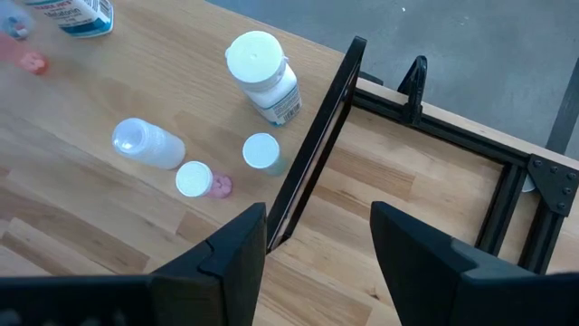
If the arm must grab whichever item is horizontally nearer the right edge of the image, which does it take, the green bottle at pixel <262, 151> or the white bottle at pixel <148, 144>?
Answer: the green bottle
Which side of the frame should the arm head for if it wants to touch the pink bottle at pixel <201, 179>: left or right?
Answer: left
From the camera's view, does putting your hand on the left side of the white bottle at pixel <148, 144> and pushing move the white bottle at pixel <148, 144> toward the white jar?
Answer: yes
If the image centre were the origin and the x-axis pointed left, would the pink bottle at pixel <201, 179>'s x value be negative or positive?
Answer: positive
